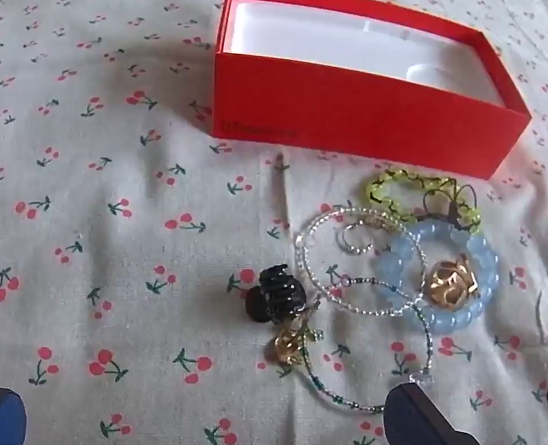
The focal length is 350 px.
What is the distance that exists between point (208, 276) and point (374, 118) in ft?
0.394

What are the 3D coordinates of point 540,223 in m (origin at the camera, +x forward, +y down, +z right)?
(0.231, -0.004, 0.173)

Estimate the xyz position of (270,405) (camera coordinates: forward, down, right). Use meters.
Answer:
(0.154, 0.072, 0.000)

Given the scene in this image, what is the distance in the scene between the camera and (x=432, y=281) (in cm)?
20.0

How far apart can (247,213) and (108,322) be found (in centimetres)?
8.4

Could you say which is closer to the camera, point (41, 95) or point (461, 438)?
point (461, 438)

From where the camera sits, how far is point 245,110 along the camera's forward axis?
21.7 cm

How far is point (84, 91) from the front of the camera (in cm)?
23.7

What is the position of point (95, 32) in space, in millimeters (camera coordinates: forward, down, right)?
(280, -151, -131)

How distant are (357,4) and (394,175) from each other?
0.120 m

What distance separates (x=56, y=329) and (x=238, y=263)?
8.7 centimetres

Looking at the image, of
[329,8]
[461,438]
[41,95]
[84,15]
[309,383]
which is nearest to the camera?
[461,438]

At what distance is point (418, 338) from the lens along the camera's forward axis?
0.182 metres

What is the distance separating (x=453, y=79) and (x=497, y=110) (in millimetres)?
55

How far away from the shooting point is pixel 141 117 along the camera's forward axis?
22.8cm

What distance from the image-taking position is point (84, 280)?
0.174 metres

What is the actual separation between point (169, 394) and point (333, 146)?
157 mm

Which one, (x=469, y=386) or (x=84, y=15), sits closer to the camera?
(x=469, y=386)

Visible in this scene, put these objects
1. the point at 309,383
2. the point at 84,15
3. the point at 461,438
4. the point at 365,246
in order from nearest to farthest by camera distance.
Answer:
the point at 461,438 < the point at 309,383 < the point at 365,246 < the point at 84,15

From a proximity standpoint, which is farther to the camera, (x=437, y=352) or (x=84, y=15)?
(x=84, y=15)

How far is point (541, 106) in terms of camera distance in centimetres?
30.5

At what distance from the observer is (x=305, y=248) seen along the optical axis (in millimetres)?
199

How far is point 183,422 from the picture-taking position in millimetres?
145
